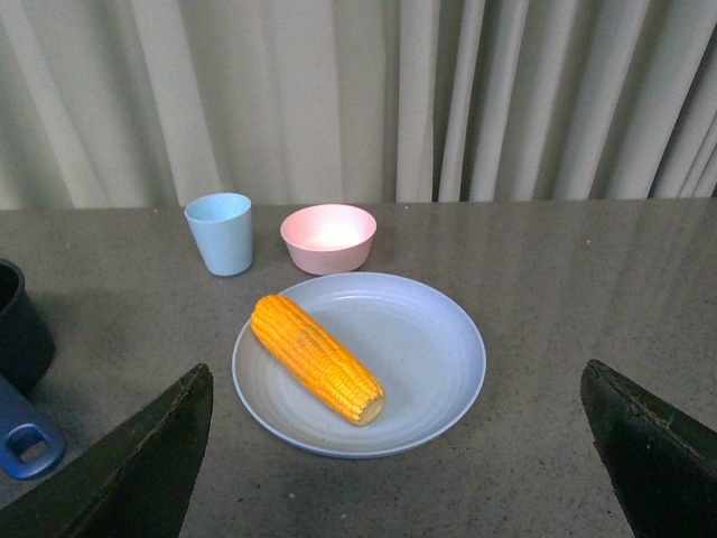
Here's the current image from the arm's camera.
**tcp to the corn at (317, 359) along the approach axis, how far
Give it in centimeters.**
20.8

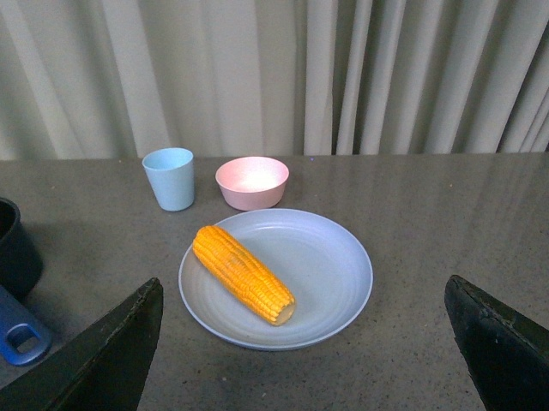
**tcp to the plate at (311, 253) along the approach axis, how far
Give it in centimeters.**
29.1

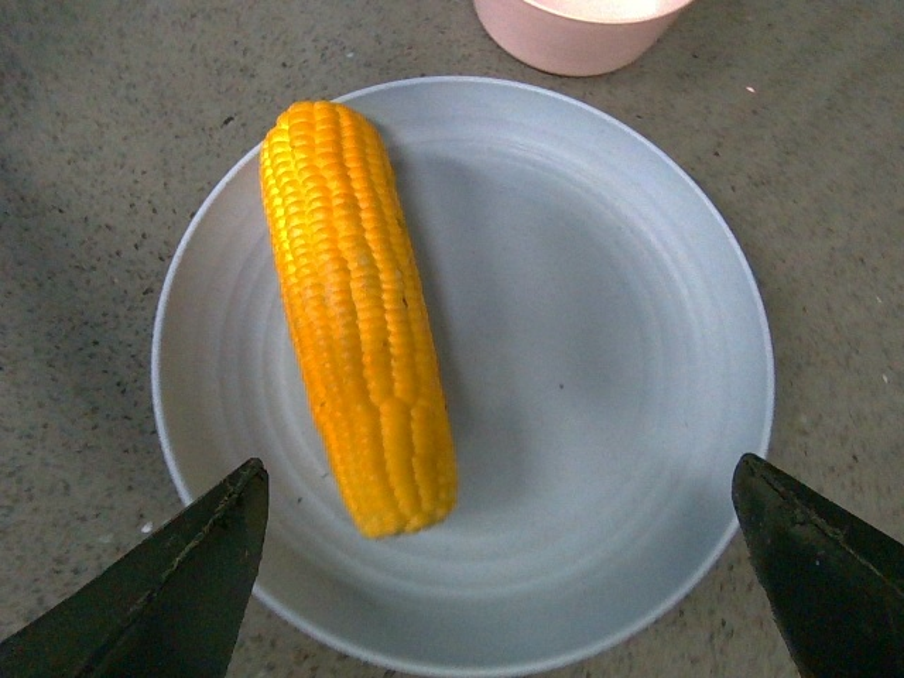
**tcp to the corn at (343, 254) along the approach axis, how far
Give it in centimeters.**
10.1

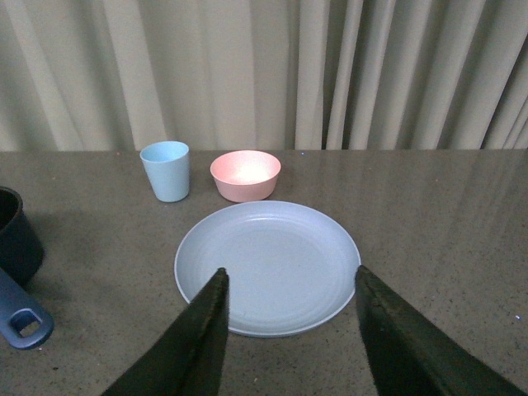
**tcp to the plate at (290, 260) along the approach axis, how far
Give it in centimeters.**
25.6

